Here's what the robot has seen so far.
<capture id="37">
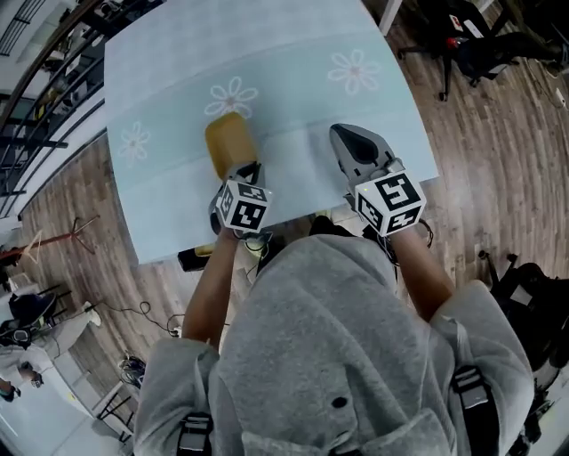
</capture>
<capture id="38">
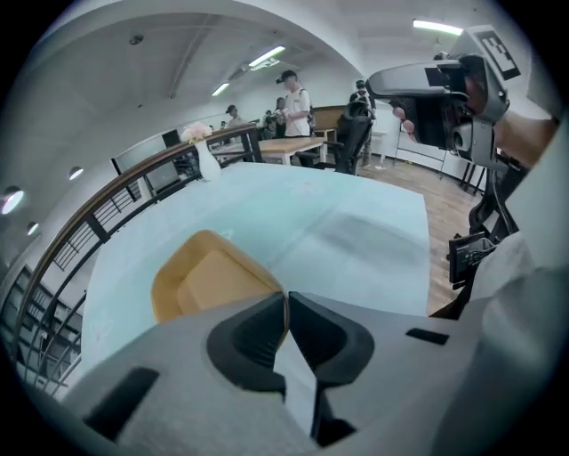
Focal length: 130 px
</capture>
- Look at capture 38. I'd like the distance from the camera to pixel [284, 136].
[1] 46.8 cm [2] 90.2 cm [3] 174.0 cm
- 3
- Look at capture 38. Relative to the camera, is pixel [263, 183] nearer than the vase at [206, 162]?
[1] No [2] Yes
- 2
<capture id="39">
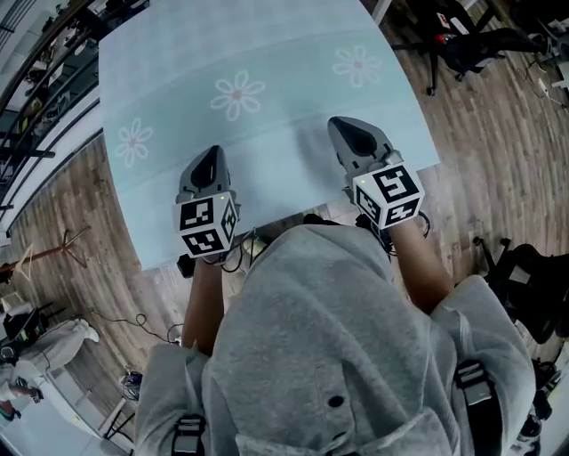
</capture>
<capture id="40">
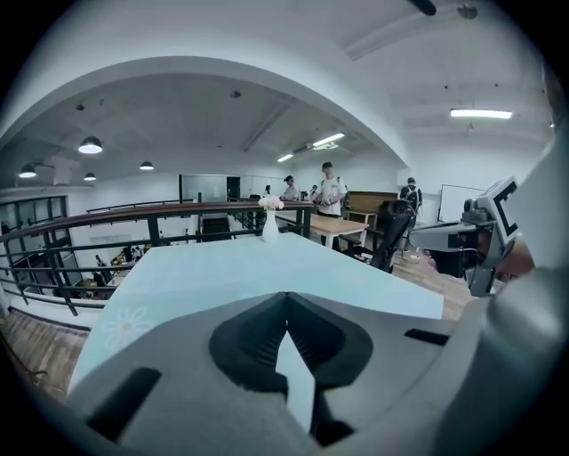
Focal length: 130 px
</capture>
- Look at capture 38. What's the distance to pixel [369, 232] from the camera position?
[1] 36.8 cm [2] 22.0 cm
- 2
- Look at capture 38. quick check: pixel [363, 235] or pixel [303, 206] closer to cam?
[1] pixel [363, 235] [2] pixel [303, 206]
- 1
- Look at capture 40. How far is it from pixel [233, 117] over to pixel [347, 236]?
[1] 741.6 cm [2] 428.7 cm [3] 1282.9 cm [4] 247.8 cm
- 2
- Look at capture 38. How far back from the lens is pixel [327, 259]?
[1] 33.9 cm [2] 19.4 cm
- 2
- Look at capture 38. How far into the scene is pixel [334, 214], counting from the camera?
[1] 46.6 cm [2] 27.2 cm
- 2
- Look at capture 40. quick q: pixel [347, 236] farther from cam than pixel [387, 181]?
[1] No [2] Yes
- 1
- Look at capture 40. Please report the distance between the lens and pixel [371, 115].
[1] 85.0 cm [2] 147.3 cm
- 2
